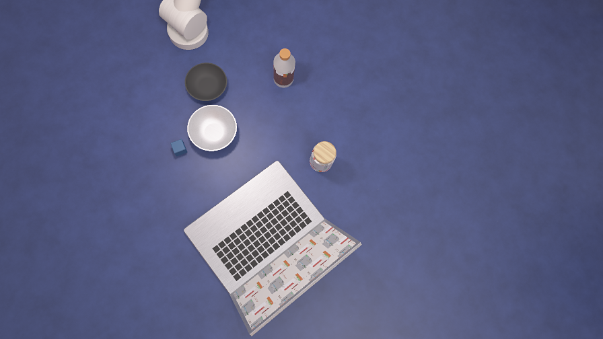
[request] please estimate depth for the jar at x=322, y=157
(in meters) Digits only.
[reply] 1.17
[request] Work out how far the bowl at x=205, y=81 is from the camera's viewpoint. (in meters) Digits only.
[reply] 1.31
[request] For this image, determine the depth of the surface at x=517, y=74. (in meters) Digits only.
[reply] 1.39
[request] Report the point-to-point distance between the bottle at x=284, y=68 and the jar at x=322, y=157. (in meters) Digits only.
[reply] 0.28
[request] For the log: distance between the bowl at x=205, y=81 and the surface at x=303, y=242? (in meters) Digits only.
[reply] 0.57
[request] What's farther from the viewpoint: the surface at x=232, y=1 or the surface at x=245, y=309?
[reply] surface at x=232, y=1
